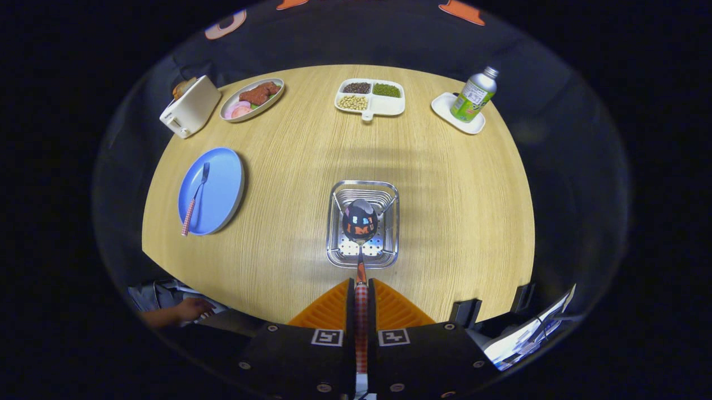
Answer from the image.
Please tell me the depth of the blue plate @ (222,190) as seen from the camera. [cm]
Its depth is about 31.6 cm.
Camera distance of the bottle @ (474,96)? [cm]
Somewhere near 26.6 cm.
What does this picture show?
A wide fisheye view from a gripper shows a wooden-looking table set with dishes of food, a blue plate, a bottle, a toaster-like white object and a metal basket.
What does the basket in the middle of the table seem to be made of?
It seems to be made of shiny metal.
Give me the depth of the small white dish @ (447,110). [cm]
Around 36.6 cm.
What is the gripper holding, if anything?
A utensil with a red-and-white checkered handle
